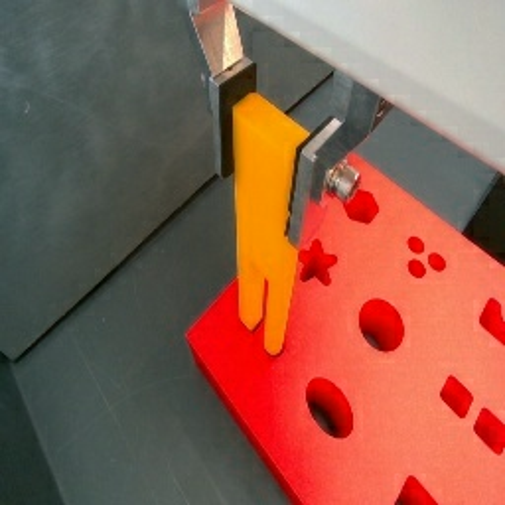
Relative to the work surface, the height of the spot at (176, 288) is 0.00 m.
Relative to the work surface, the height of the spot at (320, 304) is 0.05 m.
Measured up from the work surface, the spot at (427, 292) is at 0.05 m.
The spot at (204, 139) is 0.03 m above the work surface.
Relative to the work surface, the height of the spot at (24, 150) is 0.09 m.
